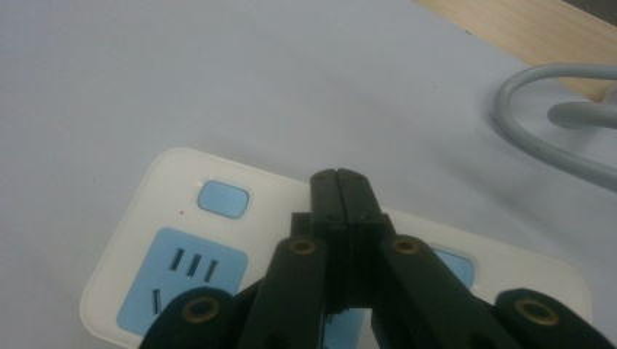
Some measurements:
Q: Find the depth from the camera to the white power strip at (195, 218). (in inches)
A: 4.5 inches.
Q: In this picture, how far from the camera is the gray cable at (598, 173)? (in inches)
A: 6.1 inches.
